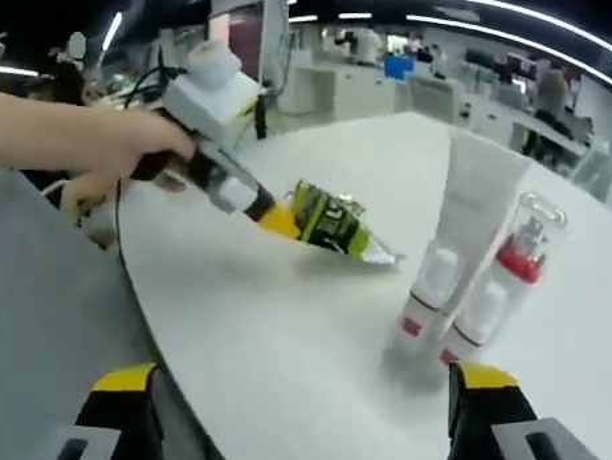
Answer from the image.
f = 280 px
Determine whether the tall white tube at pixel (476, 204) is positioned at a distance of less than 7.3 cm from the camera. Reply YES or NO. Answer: NO
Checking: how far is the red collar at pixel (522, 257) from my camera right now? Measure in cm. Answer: About 15.1 cm.
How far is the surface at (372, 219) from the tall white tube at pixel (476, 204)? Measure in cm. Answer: Approximately 23.9 cm.
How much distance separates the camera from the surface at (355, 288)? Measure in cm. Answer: About 30.6 cm from the camera.
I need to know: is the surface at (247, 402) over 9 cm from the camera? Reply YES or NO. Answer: YES
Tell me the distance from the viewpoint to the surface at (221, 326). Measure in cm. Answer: Around 26.1 cm.
